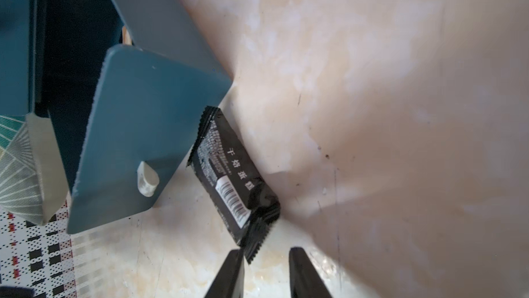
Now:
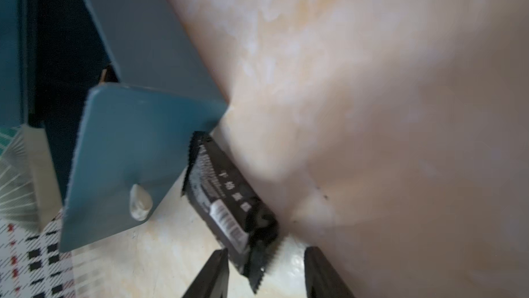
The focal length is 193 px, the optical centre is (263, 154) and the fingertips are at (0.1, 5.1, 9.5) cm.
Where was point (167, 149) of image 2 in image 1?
[175, 125]
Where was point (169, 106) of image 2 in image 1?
[179, 76]
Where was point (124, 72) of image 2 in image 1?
[137, 36]
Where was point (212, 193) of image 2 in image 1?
[219, 169]
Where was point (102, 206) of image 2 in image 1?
[110, 185]
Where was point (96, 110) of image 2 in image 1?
[112, 72]
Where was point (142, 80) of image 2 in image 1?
[154, 45]
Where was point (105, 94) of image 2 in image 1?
[121, 55]
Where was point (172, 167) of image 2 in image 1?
[178, 147]
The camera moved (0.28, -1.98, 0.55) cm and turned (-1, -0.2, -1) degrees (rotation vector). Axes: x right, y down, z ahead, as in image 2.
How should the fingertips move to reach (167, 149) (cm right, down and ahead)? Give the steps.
In image 1: (175, 125)
Lens distortion: small
Corrected for the turn = (175, 125) rotated by (1, 0.2, 1) degrees = (176, 120)
Disparity in y = 120 - 149 = -29 px
Pixels from centre = 120 - 154 = -34 px
Depth = (focal length × move down - pixels from centre × move ahead) / disparity = (193 × (-1.98) - (-34) × 0.55) / (-29) = (-382.14 - (-18.7)) / (-29) = -363.44 / (-29) = 12.5 cm
Right of the camera = (x - centre x) × depth / focal length = (167 - 263) × 12.5 / 193 = -6.2 cm
Down from the camera = (y - centre y) × depth / focal length = (149 - 154) × 12.5 / 193 = -0.3 cm
Offset = (right, down, depth) - fingertips = (-6.2, -0.3, 12.5) - (0.1, 5.1, 9.5) = (-6.3, -5.4, 3.0) cm
Would the fingertips close on that exact spot? no
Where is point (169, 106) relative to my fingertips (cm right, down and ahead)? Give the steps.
In image 1: (179, 76)
Lens distortion: small
Corrected for the turn = (179, 76) rotated by (1, 0.2, 1) degrees = (181, 71)
Disparity in y = 71 - 106 = -35 px
Pixels from centre = 71 - 154 = -83 px
Depth = (focal length × move down - pixels from centre × move ahead) / disparity = (193 × (-1.98) - (-83) × 0.55) / (-35) = (-382.14 - (-45.65)) / (-35) = -336.49 / (-35) = 9.6 cm
Right of the camera ≈ -4.7 cm
Down from the camera ≈ -2.2 cm
Offset = (right, down, depth) - fingertips = (-4.7, -2.2, 9.6) - (0.1, 5.1, 9.5) = (-4.8, -7.3, 0.1) cm
Would the fingertips close on that exact spot? no
